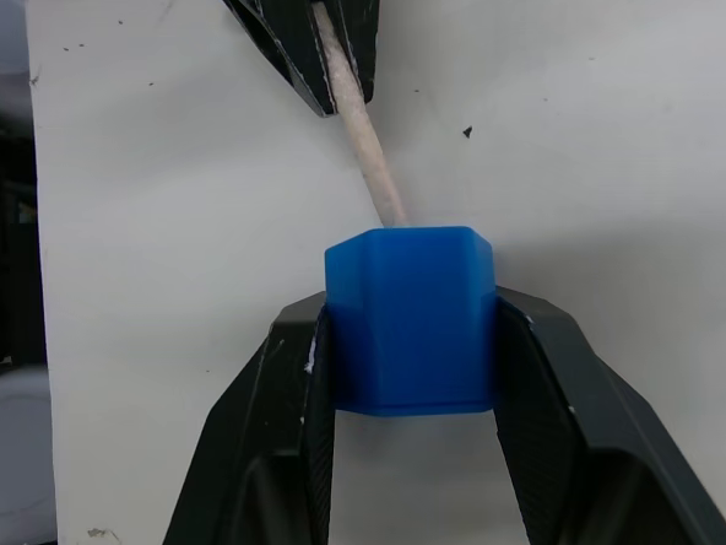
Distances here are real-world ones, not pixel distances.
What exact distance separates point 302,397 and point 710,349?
0.079 meters

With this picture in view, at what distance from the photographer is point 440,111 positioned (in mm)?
107

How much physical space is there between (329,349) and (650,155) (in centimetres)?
7.7

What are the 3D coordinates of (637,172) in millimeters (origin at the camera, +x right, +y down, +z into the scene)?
(57, -21, 98)

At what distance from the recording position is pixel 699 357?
90 mm

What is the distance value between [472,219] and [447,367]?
38mm

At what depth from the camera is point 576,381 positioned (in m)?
0.063

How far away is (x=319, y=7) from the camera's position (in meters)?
0.089

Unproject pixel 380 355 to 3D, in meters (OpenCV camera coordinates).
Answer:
(0.003, 0.013, 0.078)

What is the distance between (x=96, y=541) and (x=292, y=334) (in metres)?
0.087

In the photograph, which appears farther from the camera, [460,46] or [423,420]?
[460,46]

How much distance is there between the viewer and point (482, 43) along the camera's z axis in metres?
0.108

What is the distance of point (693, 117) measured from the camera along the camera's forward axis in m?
0.098

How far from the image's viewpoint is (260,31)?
92mm

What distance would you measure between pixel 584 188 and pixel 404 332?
0.053 m

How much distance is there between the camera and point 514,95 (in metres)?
0.105

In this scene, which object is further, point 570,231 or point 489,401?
point 570,231

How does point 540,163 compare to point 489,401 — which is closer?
point 489,401

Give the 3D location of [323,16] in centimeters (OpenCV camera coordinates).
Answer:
(-0.7, -4.8, 8.9)

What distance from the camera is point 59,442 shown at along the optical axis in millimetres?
121
